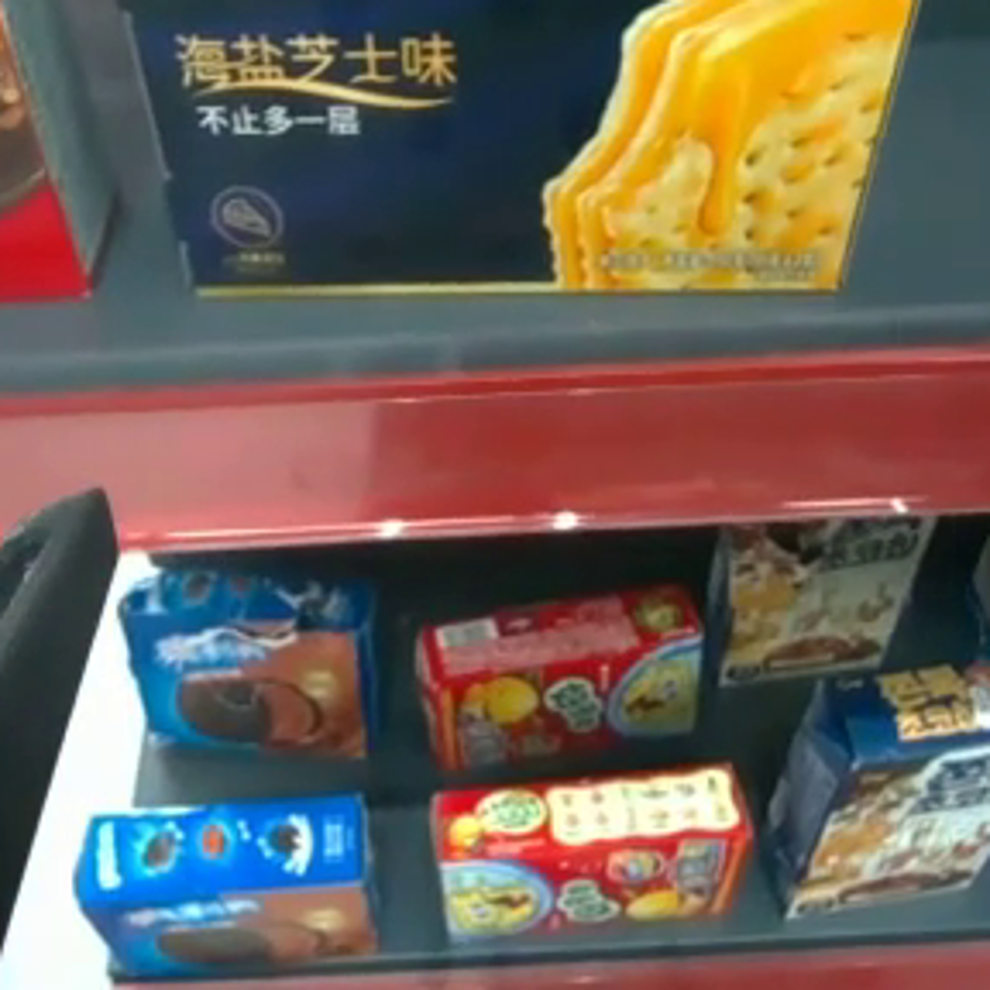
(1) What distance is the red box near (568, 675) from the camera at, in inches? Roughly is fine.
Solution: ~24 in
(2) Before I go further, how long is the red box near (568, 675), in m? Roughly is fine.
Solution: ~0.15 m
